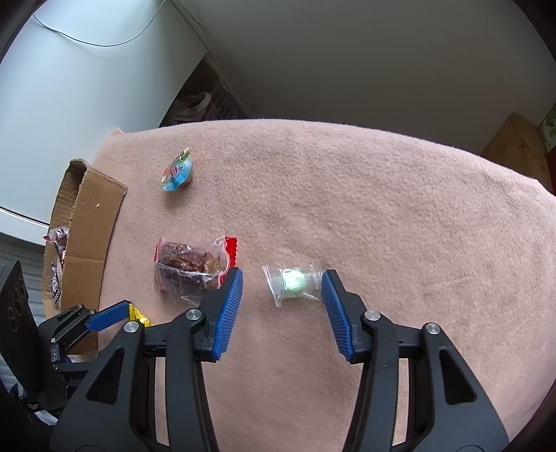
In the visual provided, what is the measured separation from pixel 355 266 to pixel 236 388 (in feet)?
0.414

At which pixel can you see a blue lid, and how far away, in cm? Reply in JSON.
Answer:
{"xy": [177, 172], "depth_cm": 16.1}

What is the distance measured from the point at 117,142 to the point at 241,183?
0.275 meters

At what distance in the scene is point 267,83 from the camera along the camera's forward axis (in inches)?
24.29

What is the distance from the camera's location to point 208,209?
0.536 ft

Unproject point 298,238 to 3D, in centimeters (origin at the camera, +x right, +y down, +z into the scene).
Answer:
(1.2, 1.2, 13.6)

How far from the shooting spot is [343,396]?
101 mm

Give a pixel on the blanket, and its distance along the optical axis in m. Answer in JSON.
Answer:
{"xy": [382, 209], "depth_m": 0.123}

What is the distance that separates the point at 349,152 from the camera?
0.453ft

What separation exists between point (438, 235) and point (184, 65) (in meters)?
0.669

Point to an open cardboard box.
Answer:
[90, 226]

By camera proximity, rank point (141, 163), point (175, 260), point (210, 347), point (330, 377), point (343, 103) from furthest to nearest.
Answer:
point (343, 103) > point (141, 163) > point (175, 260) > point (330, 377) > point (210, 347)

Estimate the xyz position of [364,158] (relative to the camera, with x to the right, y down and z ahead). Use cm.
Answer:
(5.8, -4.2, 13.4)

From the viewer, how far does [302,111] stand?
729mm

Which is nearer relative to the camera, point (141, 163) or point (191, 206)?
point (191, 206)

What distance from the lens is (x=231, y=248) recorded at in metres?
0.135

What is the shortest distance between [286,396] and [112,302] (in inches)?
8.48

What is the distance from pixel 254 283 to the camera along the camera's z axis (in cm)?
13.8

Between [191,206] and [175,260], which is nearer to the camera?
[175,260]

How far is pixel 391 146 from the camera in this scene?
13.0cm

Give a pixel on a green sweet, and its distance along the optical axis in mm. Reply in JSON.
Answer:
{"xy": [294, 282], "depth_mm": 123}
